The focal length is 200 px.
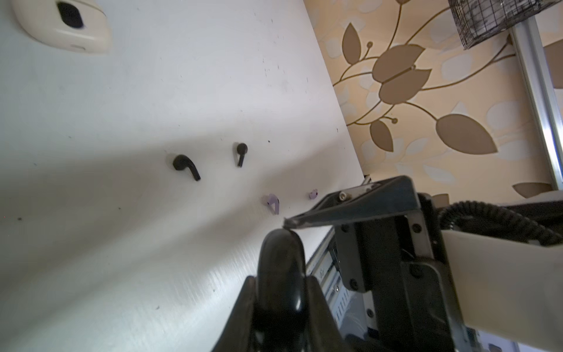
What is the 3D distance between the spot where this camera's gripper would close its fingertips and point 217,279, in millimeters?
148

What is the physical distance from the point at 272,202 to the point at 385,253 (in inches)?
6.89

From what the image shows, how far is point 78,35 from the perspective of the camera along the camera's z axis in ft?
0.511

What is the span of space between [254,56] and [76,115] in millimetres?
278

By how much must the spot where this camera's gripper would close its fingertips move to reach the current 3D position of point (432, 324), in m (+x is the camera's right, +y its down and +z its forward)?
(0.087, 0.028, 0.018)

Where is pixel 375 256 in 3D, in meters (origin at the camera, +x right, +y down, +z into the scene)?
(0.071, 0.057, 0.148)

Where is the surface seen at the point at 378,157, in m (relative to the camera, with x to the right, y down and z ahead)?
(0.337, -0.058, 0.682)

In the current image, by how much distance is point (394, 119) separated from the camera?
0.625 metres

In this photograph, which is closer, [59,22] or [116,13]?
[59,22]

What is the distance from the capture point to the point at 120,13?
202 millimetres

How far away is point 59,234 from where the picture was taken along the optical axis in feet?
0.452

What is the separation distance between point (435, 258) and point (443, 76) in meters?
0.617

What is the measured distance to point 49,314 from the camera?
12.7cm

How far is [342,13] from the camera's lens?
2.058 ft

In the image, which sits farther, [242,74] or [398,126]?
[398,126]

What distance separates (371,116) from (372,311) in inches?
24.77

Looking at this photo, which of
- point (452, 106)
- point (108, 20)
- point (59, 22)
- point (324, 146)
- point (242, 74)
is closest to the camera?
point (59, 22)

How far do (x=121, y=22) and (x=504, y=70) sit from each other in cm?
75.6

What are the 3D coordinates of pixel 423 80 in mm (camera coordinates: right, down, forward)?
(407, -253, 560)

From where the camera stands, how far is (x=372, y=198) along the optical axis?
111 millimetres

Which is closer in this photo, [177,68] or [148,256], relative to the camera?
[148,256]

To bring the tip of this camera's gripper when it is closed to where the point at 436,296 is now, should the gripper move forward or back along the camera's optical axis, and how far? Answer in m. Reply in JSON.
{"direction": "forward", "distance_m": 0.017}

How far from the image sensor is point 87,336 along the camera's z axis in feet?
0.449

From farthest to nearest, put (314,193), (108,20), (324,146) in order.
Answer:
(324,146) → (314,193) → (108,20)

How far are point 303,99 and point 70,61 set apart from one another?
38.3 centimetres

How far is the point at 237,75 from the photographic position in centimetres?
31.2

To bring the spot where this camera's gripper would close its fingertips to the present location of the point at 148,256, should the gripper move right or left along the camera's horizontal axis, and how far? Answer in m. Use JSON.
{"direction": "left", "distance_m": 0.117}
